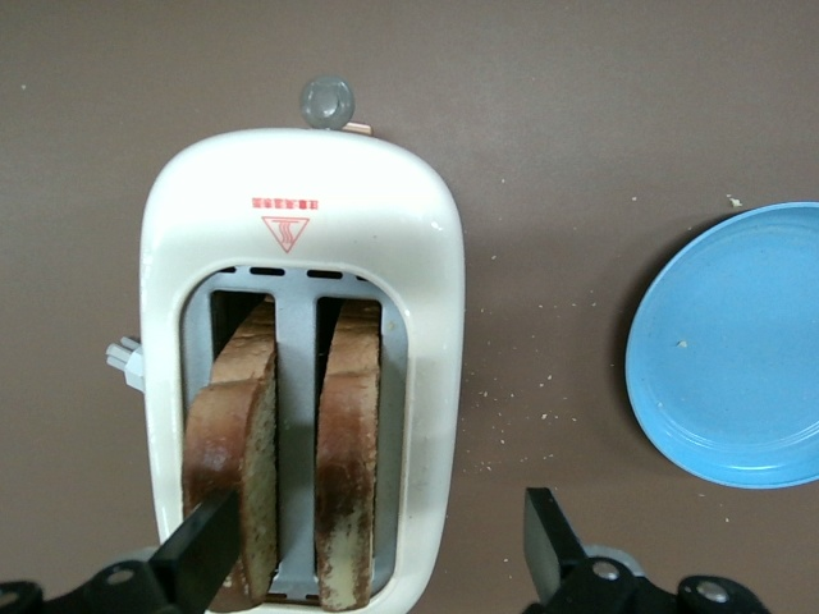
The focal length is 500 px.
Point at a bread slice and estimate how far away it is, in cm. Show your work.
Pixel: (348, 403)
Edge pixels: (316, 454), (375, 456)
Span in the image = sqrt((375 - 316)**2 + (456 - 454)**2) = 59 px
Real span ~ 1.8 cm
Depth = focal length * real span / span in the image = 500 * 1.8 / 59 = 15.3 cm
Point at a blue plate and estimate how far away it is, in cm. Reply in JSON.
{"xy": [723, 339], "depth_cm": 34.2}
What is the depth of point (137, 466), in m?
0.384
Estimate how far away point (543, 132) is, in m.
0.321
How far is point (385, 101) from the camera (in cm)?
31.9
